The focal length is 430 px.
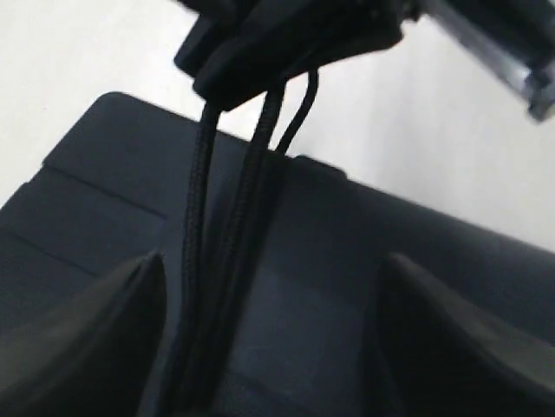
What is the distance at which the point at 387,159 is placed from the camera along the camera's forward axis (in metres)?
0.282

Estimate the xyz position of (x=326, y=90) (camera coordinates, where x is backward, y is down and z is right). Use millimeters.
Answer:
(-313, -72, 37)

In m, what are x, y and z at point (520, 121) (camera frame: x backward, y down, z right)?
(-0.289, -0.046, 0.164)

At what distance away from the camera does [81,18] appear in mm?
373

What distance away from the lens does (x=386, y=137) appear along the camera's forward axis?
29.1cm

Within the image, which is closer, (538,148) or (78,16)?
(538,148)

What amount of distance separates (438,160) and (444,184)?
18 millimetres

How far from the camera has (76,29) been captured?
0.366 m

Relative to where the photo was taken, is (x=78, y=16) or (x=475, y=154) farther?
(x=78, y=16)

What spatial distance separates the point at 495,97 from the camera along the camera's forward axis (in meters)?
0.300

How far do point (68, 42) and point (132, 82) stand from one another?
0.081 m

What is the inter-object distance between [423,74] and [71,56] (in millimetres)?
278

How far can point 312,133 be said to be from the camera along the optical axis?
0.972ft

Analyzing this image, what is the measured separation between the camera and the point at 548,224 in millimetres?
253

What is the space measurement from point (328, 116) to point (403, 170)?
0.065 meters

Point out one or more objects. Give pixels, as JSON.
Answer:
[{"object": "cord", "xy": [198, 234]}]

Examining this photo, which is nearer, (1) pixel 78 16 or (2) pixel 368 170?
(2) pixel 368 170

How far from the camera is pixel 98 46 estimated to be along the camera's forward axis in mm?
353
